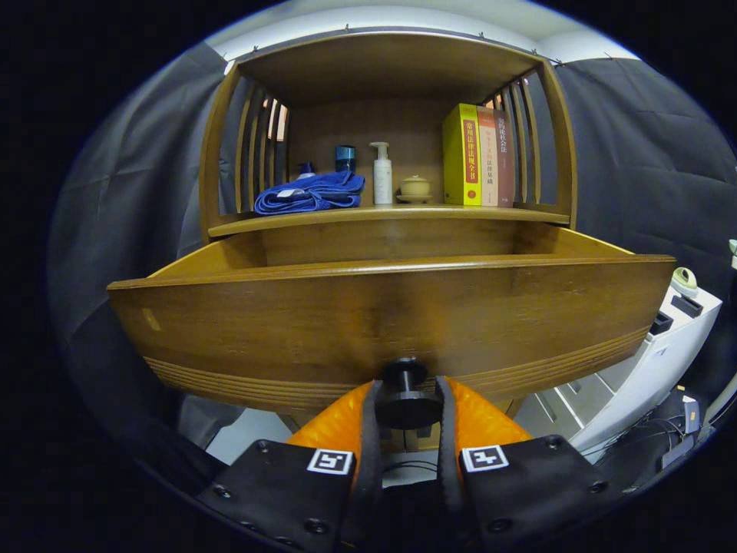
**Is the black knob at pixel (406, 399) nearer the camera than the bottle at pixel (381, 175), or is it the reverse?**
the black knob

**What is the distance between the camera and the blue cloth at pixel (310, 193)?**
40.5 cm

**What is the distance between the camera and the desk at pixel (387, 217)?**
31.5 cm

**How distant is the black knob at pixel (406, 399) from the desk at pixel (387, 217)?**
25.5 cm

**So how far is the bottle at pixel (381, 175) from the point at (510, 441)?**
63.9 cm

